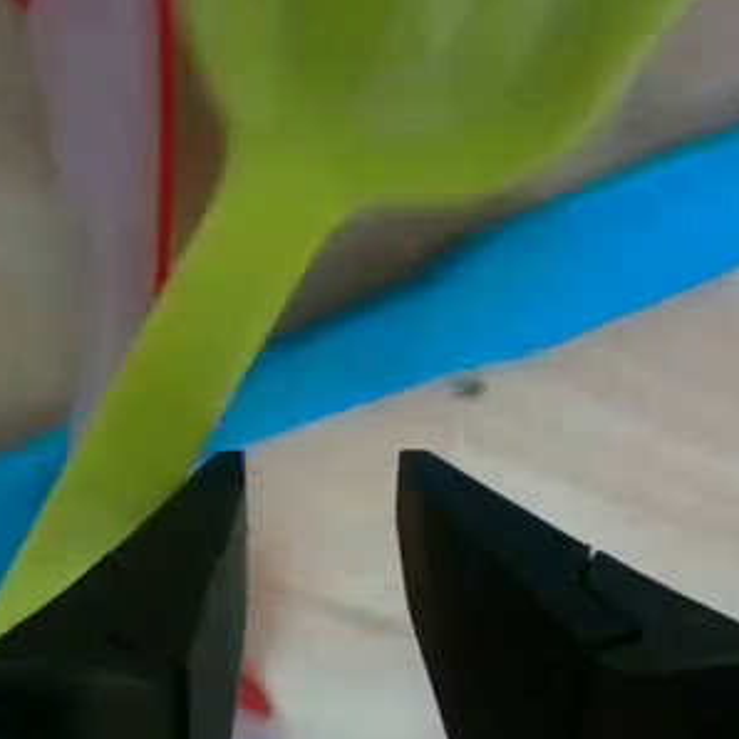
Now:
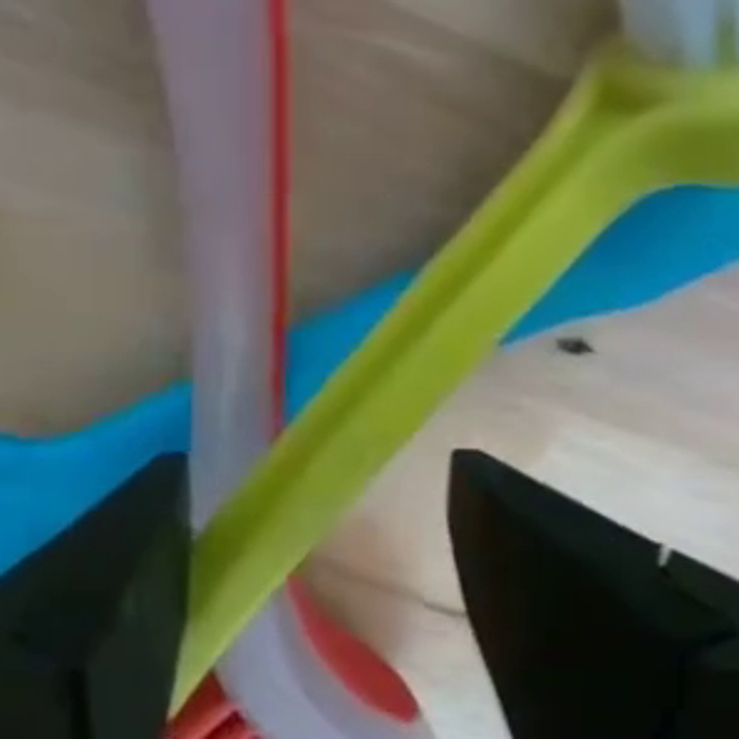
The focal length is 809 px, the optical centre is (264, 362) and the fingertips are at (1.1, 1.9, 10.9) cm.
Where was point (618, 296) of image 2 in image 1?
[505, 346]
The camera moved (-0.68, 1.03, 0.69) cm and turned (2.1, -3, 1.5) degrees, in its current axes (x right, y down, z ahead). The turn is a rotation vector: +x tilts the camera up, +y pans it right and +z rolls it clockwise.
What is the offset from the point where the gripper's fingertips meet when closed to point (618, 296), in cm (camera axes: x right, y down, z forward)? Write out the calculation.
Match in image 1: (505, 346)
Lens distortion: small
Without the rotation = (505, 346) rotated by (-2.1, 3, -1.5) degrees = (552, 369)
Parallax in y = 369 - 296 = 73 px
Pixels from centre = 369 - 362 = 7 px
Depth = (focal length × move down - pixels from centre × move ahead) / parallax = (809 × 1.03 - 7 × 0.69) / 73 = (833.27 - 4.83) / 73 = 828.44 / 73 = 11.3 cm
Right of the camera = (x - centre x) × depth / focal length = (618 - 264) × 11.3 / 809 = 4.9 cm
Down from the camera = (y - centre y) × depth / focal length = (296 - 362) × 11.3 / 809 = -0.9 cm
Offset = (right, down, depth) - fingertips = (4.9, -0.9, 11.3) - (1.1, 1.9, 10.9) = (3.8, -2.8, 0.4) cm
If I closed now, would that point be between the fingertips? no
